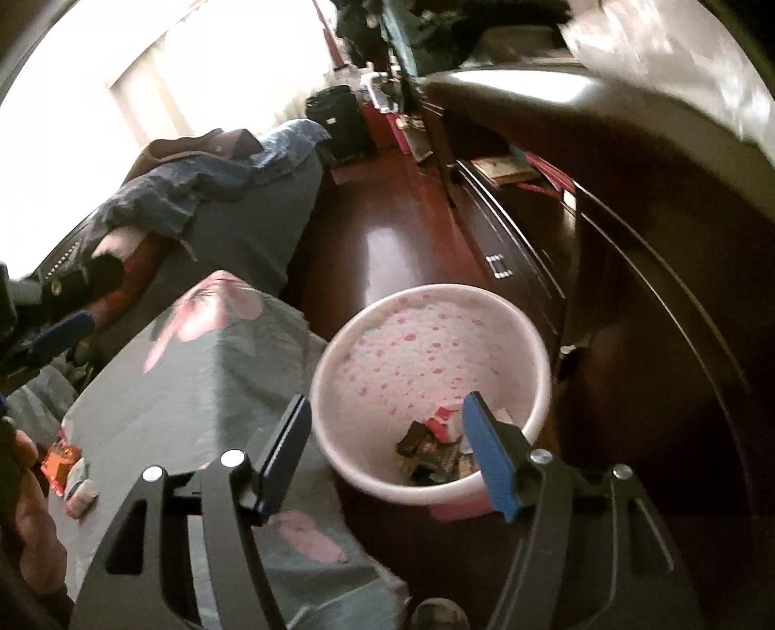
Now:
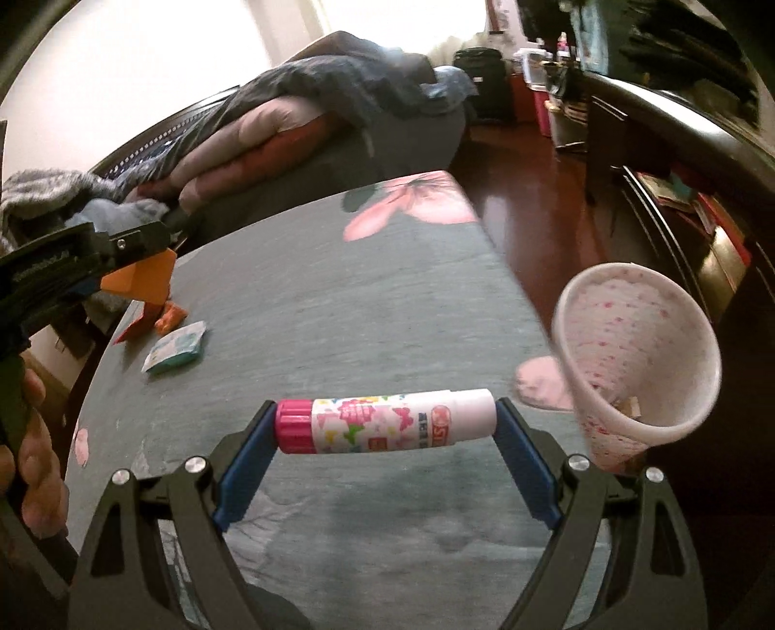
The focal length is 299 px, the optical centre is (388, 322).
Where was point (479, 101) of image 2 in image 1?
[335, 142]
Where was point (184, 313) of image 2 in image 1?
[78, 451]
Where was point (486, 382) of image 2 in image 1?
hidden
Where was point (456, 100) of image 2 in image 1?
[302, 153]
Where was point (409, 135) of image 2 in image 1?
[246, 215]
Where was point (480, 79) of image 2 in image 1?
[333, 120]
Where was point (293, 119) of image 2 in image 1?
[121, 253]
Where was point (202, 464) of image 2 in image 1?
on the gripper
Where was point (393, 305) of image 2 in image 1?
[151, 430]
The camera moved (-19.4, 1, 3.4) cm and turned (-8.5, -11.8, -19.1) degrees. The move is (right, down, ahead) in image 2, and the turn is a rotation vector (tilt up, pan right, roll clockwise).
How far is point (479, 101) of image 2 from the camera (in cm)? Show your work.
Same point in image 1: (335, 142)
Lens distortion: too large to triangulate
Estimated depth ≈ 192.2 cm
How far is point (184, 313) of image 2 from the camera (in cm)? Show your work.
Same point in image 1: (78, 451)
Lens distortion: too large to triangulate
Estimated depth ≈ 28.7 cm
